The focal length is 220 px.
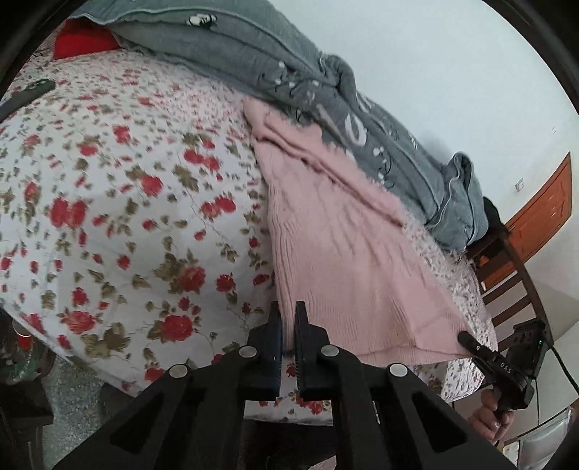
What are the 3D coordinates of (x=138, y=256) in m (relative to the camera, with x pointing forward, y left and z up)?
(0.132, 0.103, -0.003)

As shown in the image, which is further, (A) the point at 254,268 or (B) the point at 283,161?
(B) the point at 283,161

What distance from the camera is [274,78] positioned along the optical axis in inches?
16.80

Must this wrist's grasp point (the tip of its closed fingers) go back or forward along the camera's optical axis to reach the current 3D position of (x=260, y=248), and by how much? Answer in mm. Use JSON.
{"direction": "forward", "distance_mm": 56}

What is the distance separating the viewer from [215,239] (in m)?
0.167

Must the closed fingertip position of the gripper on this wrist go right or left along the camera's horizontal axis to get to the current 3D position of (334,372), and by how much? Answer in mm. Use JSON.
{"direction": "right", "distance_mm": 18}

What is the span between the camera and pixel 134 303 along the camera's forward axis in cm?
12.5

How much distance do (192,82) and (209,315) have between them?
0.478 m

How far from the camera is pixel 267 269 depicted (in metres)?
0.180

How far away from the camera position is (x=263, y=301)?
0.554ft

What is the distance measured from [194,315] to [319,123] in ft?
1.865

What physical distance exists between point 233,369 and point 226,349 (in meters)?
0.091

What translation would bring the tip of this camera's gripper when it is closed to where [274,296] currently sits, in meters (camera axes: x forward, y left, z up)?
(0.044, 0.009, -0.001)

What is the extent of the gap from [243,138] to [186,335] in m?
0.269

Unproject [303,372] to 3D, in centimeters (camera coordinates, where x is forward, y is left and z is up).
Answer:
(7.2, -0.6, -4.4)

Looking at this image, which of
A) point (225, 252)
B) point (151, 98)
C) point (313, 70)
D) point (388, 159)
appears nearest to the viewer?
point (225, 252)

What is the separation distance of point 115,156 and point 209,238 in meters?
0.122

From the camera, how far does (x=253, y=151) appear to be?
0.281m

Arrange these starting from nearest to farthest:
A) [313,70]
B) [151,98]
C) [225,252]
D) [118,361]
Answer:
1. [118,361]
2. [225,252]
3. [151,98]
4. [313,70]

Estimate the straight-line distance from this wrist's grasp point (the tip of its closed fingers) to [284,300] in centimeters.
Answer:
0.6

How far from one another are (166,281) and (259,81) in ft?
1.756

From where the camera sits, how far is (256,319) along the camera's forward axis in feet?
0.537

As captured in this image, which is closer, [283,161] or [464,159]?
[283,161]

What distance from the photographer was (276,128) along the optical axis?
12.67 inches

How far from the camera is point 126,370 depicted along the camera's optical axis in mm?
103

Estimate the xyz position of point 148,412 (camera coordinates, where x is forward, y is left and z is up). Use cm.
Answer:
(4.5, 4.3, -5.0)

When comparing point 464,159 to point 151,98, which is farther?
point 464,159
